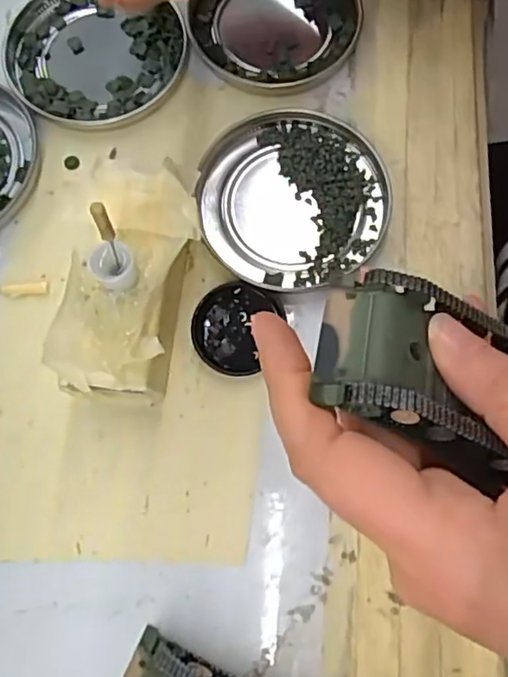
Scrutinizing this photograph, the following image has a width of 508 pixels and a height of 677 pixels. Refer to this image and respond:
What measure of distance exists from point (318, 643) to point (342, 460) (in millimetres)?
97

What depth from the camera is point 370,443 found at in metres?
0.161

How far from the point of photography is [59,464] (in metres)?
0.239

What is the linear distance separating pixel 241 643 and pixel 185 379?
9.1 cm

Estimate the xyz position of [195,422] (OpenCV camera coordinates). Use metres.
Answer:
(-0.021, 0.030, 0.240)

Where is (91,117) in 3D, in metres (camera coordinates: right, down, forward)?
(-0.071, -0.098, 0.262)

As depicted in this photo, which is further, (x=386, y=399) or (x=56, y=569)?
(x=56, y=569)

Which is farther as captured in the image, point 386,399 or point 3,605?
point 3,605

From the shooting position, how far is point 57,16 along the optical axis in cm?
27.5

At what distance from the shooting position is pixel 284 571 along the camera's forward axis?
9.02 inches

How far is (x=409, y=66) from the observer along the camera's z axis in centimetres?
26.0

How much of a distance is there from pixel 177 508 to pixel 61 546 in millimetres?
41

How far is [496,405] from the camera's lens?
164 mm

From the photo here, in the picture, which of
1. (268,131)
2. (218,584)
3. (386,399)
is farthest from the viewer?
(268,131)

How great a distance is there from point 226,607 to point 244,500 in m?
0.034

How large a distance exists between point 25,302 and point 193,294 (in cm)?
6.6

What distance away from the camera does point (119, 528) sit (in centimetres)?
23.4

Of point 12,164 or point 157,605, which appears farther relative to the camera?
point 12,164

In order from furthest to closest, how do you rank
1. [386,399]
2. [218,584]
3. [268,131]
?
1. [268,131]
2. [218,584]
3. [386,399]

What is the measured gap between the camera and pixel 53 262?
0.254 meters

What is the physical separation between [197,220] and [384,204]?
0.278ft

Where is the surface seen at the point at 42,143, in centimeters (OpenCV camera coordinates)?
(-9.0, -8.5, 26.2)

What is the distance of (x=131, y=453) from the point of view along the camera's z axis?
239mm
